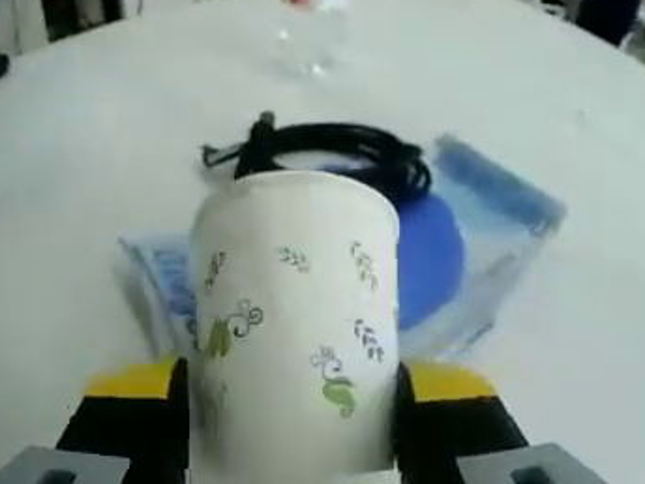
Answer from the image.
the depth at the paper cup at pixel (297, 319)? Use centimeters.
9.1 cm
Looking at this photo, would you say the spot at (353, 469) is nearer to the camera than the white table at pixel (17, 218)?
yes
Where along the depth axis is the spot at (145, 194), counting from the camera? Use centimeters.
21.4 cm
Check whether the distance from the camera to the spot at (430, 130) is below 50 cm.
yes
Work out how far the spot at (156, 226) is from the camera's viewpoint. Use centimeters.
19.9 cm
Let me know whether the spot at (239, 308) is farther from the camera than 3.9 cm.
yes
